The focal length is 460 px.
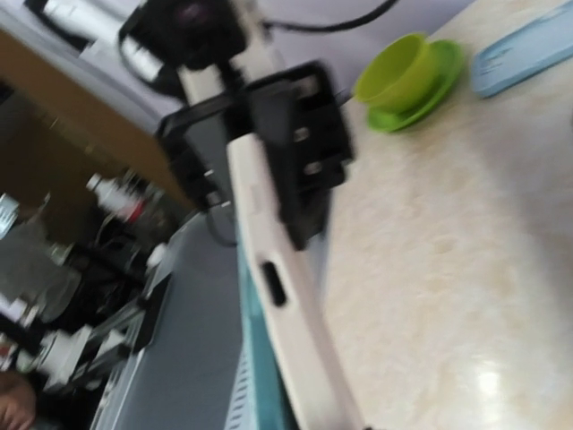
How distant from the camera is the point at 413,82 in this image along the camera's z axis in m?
0.494

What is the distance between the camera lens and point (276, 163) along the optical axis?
0.635 ft

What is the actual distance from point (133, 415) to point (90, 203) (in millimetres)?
4626

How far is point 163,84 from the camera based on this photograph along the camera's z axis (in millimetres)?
364

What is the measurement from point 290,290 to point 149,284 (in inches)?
36.07

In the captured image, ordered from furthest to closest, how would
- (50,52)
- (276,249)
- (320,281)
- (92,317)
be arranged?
(92,317), (50,52), (320,281), (276,249)

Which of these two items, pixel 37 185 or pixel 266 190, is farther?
pixel 37 185

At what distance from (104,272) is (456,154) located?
3.456m

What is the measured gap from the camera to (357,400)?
34.6 cm

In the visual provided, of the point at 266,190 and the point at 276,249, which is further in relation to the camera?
the point at 266,190

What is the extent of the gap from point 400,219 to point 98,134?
151.5cm

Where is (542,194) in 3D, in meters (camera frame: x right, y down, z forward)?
(0.196, -0.015, 0.317)

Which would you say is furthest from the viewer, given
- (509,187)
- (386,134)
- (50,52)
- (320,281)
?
(50,52)

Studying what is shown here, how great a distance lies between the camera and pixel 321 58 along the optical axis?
2.377ft

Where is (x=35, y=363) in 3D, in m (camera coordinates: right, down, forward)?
(-0.592, 0.355, 0.988)

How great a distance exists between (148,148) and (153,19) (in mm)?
1648

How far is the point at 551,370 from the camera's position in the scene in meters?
0.239

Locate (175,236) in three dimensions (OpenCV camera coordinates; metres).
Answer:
(-0.247, 0.050, 1.046)

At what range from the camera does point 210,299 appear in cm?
68.0

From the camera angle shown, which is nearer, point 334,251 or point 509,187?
point 509,187

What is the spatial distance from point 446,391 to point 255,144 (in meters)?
0.215

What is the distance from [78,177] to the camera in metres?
5.001

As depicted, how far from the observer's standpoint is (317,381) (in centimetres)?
10.3
